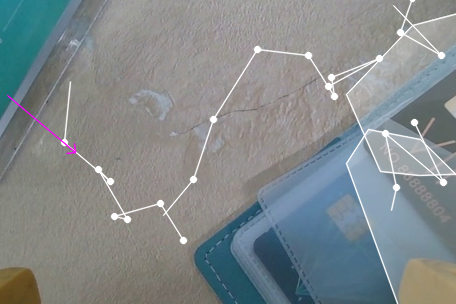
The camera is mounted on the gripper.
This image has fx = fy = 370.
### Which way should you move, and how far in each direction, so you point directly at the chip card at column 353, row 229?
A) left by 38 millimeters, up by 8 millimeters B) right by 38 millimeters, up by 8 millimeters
B

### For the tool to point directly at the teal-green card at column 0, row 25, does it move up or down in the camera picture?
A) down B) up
B

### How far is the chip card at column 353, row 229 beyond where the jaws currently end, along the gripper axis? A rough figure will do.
11 millimeters

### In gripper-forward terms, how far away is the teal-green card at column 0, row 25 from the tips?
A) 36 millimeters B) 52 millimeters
B

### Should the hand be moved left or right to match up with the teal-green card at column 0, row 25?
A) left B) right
A

